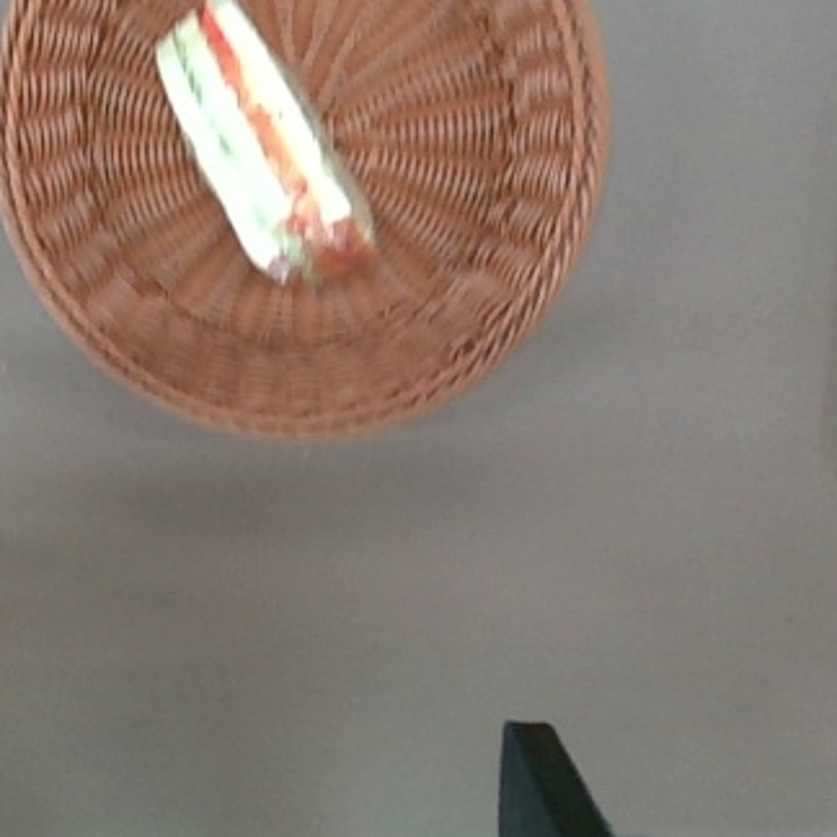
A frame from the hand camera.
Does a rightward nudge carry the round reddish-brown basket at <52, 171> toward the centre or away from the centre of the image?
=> toward the centre
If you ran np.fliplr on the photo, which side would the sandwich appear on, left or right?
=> right
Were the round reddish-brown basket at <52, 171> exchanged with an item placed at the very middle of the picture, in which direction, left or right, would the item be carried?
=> left
